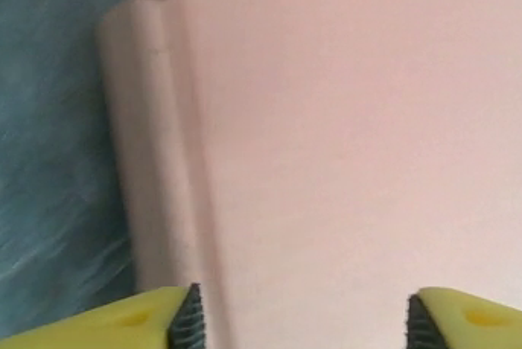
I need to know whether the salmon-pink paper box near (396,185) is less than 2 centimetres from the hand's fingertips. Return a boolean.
False
